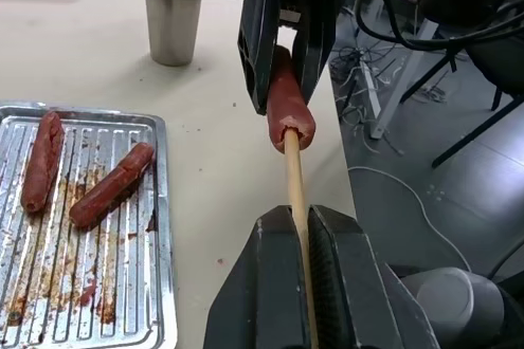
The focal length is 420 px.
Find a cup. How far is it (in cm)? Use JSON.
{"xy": [173, 6], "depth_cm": 40.8}
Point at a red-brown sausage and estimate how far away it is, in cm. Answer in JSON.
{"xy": [97, 199], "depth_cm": 28.1}
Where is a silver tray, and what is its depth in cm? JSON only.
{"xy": [39, 297], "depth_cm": 24.2}
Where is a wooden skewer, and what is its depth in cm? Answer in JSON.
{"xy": [295, 183], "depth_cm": 11.2}
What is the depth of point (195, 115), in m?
0.389
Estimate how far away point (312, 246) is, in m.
0.087
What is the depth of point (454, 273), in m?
0.445
